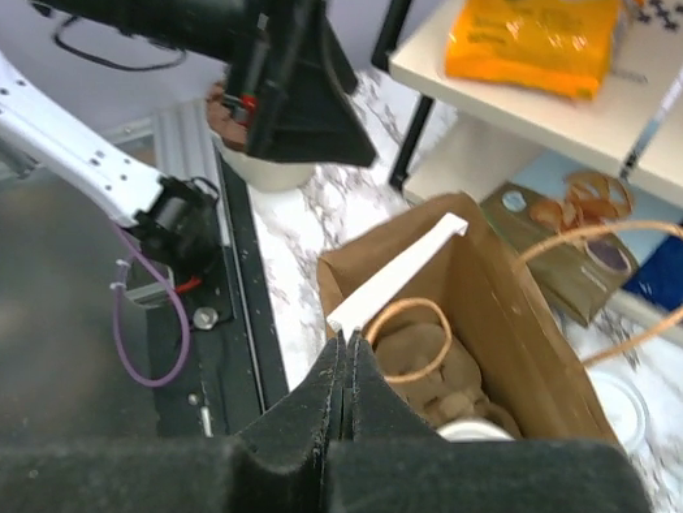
Prompt: Compared with the spot at pixel (173, 477), is the spot at pixel (119, 21) farther from the camera?
(A) Yes
(B) No
Response: A

Prompt: Which is the far one, the spot at pixel (334, 305) or the spot at pixel (81, 197)?
(A) the spot at pixel (334, 305)
(B) the spot at pixel (81, 197)
Response: B

Prompt: What's the z-distance of the spot at pixel (115, 8) from the camera?
(A) 40 centimeters
(B) 27 centimeters
Response: B

Prompt: how far away is the spot at pixel (120, 242) from the spot at pixel (119, 21)
(A) 51 centimeters
(B) 25 centimeters
Response: A

Prompt: The spot at pixel (325, 301) — depth?
(A) 16 centimeters
(B) 35 centimeters
(C) 7 centimeters
(D) 75 centimeters
Response: B

Prompt: What's the camera depth reading for the spot at pixel (120, 242)?
(A) 24 centimeters
(B) 126 centimeters
(C) 42 centimeters
(D) 73 centimeters
Response: D

Prompt: How long would a straight line from the spot at pixel (173, 477) to the spot at pixel (334, 305) be?
(A) 32 centimeters
(B) 48 centimeters
Response: A

